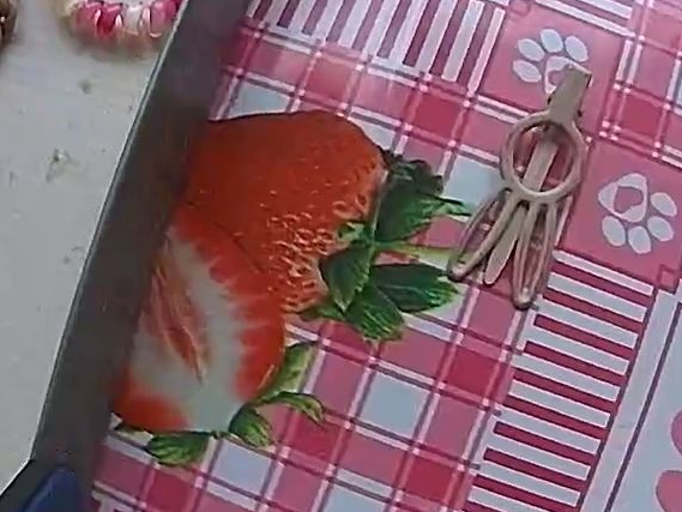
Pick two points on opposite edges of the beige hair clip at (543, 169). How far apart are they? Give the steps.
Actual span ≈ 5.3 cm
Opposite edges: (492, 286), (586, 73)
Apparent span = sqrt((586 - 492)^2 + (286 - 73)^2) = 233 px
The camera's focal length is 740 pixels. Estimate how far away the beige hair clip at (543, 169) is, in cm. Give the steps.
Depth = focal length * actual span / apparent span = 740 * 5.3 / 233 = 16.8 cm
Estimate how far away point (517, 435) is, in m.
0.162
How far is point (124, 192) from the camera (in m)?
0.137
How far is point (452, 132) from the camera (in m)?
0.172
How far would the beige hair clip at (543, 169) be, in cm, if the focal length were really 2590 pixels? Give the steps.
Depth = focal length * actual span / apparent span = 2590 * 5.3 / 233 = 58.9 cm
